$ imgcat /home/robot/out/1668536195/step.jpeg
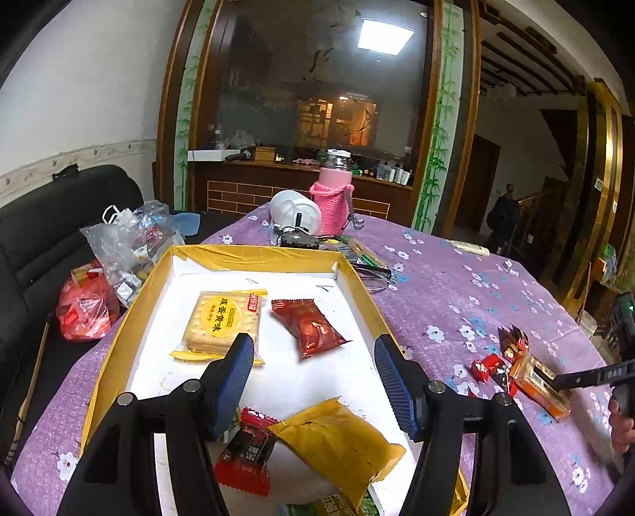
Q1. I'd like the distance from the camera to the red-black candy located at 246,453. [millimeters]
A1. about 120 mm

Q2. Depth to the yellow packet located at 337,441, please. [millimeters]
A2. about 121 mm

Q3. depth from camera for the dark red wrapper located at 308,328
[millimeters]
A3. about 215 mm

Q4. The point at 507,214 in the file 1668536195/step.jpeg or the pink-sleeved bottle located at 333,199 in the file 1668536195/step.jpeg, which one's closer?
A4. the pink-sleeved bottle located at 333,199 in the file 1668536195/step.jpeg

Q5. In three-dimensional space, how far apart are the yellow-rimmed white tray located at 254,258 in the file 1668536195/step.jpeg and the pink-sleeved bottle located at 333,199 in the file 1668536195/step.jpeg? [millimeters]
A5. about 239 mm

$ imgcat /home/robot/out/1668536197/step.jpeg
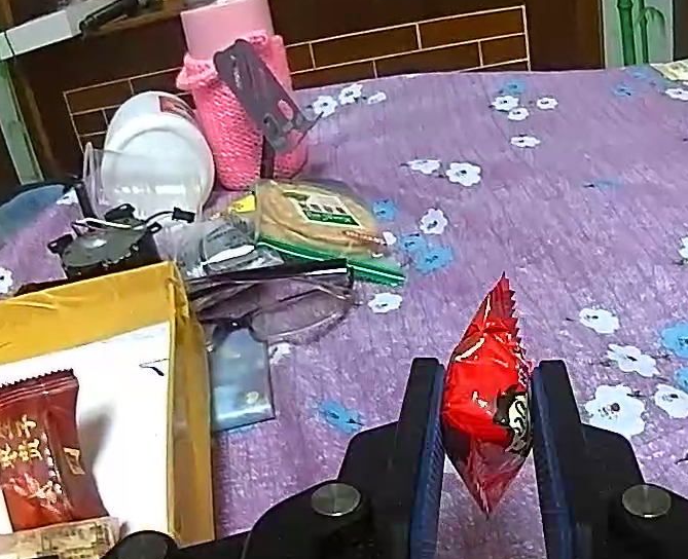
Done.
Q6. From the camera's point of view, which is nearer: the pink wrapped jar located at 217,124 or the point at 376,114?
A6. the pink wrapped jar located at 217,124

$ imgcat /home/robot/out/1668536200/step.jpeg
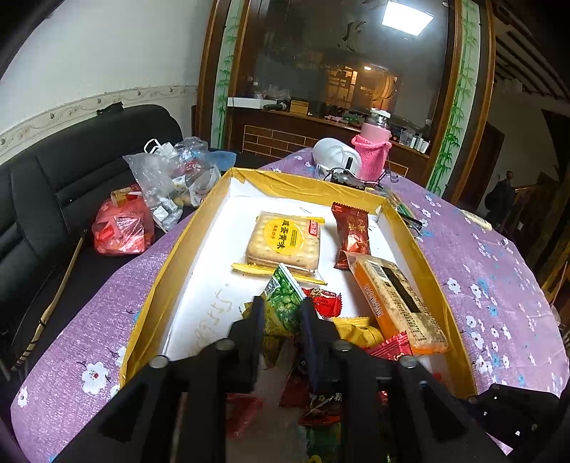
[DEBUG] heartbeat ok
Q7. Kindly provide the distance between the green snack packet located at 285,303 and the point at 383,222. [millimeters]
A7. about 226 mm

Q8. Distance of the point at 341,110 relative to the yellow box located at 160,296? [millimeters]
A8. about 1399 mm

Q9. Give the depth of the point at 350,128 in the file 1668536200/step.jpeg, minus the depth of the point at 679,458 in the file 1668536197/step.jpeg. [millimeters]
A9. 813 mm

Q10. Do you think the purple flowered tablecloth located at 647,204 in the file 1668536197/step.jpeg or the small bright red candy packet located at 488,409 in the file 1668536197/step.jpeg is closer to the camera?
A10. the small bright red candy packet

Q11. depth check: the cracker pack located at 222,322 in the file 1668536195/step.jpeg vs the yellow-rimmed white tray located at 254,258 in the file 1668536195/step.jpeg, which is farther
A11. the yellow-rimmed white tray

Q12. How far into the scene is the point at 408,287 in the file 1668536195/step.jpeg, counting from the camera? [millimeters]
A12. about 374 mm

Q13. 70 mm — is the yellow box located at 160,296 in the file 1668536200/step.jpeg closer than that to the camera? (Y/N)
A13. N

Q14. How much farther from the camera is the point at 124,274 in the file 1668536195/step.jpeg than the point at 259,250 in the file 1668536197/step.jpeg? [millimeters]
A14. 335 mm

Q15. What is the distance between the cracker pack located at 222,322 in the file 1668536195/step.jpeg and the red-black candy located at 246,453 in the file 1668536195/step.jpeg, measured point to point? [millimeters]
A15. about 123 mm

